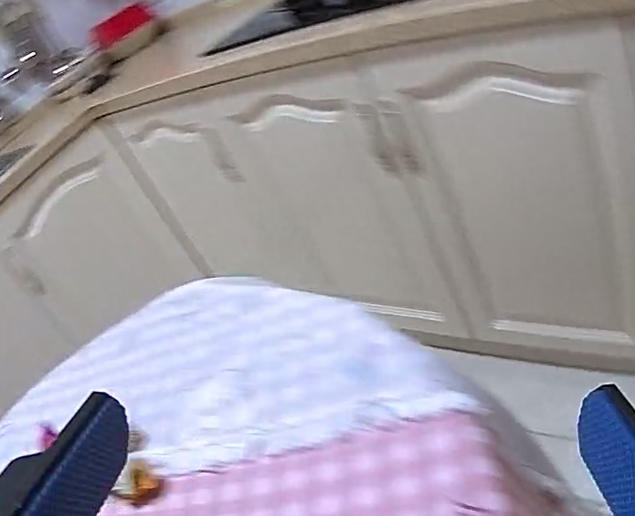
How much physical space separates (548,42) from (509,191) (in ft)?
0.877

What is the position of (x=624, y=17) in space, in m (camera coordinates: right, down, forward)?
(0.351, -0.277, 0.539)

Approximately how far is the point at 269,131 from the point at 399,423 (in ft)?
2.598

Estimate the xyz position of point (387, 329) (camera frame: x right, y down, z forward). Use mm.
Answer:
(51, 52, 408)

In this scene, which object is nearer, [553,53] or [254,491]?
[254,491]

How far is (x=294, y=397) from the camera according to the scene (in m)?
0.396

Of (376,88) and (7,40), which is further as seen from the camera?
(7,40)

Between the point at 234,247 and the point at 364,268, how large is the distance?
397 mm

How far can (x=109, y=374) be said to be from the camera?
52.3 cm

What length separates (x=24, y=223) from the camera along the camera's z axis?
1.211m

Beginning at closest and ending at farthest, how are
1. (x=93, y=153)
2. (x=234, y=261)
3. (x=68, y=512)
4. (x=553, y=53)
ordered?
(x=68, y=512), (x=553, y=53), (x=93, y=153), (x=234, y=261)

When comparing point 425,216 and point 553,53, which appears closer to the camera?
point 553,53

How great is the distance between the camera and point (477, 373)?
1.198 m

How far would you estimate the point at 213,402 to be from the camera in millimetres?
431

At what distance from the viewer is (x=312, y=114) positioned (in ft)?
3.102

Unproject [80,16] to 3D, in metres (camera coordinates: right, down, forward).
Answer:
(-0.875, -0.864, 1.795)

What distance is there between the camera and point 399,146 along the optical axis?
0.891 metres

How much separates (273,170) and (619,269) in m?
0.676

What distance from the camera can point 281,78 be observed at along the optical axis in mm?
924

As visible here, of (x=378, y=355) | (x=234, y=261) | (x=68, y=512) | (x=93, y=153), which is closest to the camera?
(x=68, y=512)

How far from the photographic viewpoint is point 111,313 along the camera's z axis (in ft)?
4.613

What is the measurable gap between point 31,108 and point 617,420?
1984 millimetres

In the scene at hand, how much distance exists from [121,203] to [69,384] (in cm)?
93.7
